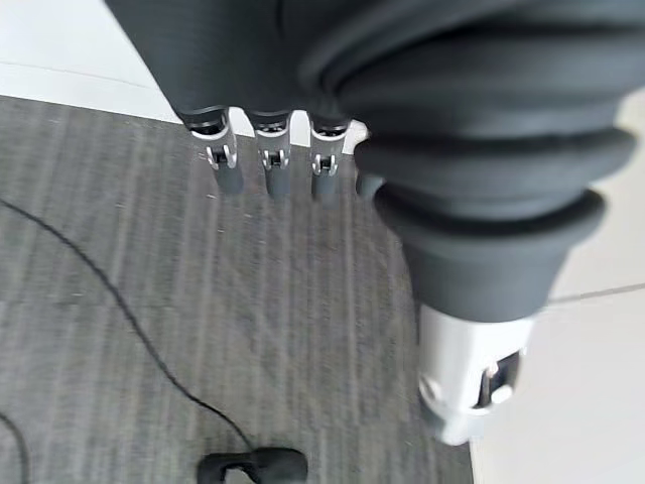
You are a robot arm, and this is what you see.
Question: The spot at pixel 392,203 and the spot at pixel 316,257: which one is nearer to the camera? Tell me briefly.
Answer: The spot at pixel 392,203 is in front.

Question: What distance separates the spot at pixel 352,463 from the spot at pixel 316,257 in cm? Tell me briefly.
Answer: Roughly 40.6 centimetres in a straight line.

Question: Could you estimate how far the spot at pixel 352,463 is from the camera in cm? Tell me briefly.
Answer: I'd estimate 57.9 centimetres.

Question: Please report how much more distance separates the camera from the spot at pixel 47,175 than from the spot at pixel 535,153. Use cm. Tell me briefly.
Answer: Around 53.6 centimetres, I think.

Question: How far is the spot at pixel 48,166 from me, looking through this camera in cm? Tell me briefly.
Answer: The depth is 58.5 centimetres.

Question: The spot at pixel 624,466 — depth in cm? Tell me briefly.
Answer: Around 39.5 centimetres.

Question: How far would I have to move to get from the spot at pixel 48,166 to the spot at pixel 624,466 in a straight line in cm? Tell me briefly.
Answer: They're about 104.0 centimetres apart.

